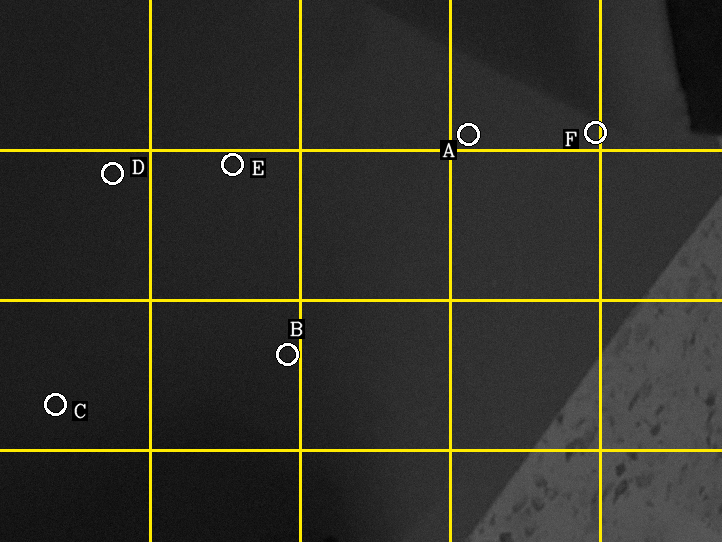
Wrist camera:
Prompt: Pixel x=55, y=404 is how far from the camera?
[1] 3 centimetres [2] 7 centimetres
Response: 2

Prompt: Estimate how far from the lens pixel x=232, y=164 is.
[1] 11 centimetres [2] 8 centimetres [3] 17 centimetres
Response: 2

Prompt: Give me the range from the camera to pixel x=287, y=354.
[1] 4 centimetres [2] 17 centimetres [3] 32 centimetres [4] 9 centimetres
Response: 4

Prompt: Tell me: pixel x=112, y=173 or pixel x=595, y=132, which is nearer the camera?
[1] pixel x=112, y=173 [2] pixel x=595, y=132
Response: 1

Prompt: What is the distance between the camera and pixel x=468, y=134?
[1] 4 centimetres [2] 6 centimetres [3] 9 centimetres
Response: 3

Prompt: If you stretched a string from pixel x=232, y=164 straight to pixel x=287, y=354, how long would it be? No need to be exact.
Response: 2 centimetres

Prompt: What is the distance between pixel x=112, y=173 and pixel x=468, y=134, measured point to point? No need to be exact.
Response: 4 centimetres

